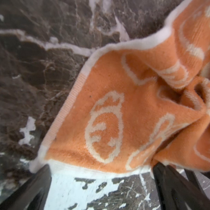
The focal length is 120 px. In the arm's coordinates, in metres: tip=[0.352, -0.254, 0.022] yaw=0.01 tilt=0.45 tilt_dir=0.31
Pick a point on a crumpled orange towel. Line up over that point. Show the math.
Crumpled orange towel: pixel (124, 109)
Going straight down, the gripper lands at: (96, 158)
Offset right in the picture ≈ 0.026 m
Offset up in the picture ≈ 0.042 m
Picture right, in the arm's axes = (cos(yaw), sin(yaw)) = (cos(0.01), sin(0.01)) = (1.000, 0.010)
Picture up, in the arm's axes = (-sin(yaw), cos(yaw)) = (-0.010, 1.000)
Move = offset right * picture right + offset up * picture up = 0.026 * (1.000, 0.010) + 0.042 * (-0.010, 1.000) = (0.026, 0.042) m
Goal = tip + move = (0.352, -0.254) + (0.026, 0.042) = (0.378, -0.212) m
Distance to move = sqrt(0.026^2 + 0.042^2) = 0.049 m
Already lined up (within 0.02 m)? 0.049 >= 0.02, so no
